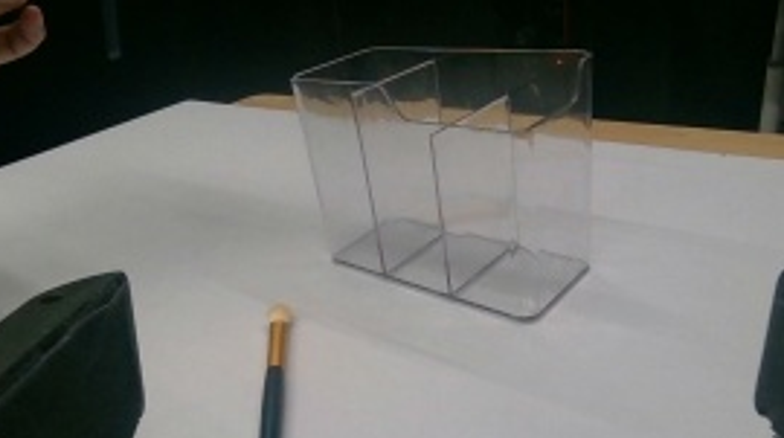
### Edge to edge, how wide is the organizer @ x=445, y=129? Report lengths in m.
Just about 0.132 m.

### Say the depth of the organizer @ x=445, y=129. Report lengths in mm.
It's roughly 248 mm from the lens.

